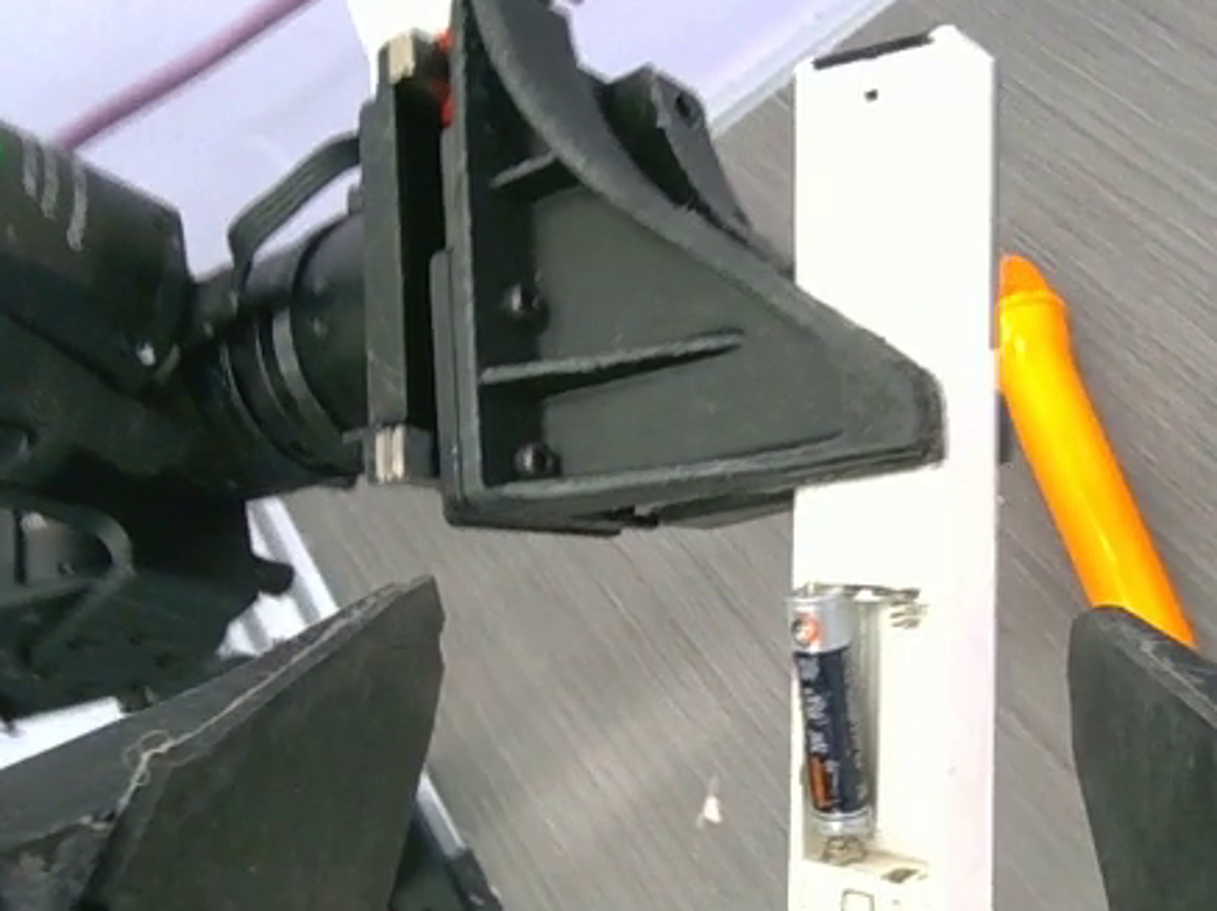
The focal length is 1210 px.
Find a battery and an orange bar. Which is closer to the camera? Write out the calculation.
Battery: at (828, 622), depth ≈ 19.7 cm
Orange bar: at (1056, 427), depth ≈ 51.8 cm
Comparison: 19.7 < 51.8
Closer to the camera: battery
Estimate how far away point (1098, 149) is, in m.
0.622
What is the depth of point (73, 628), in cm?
28.8
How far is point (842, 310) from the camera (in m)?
0.203
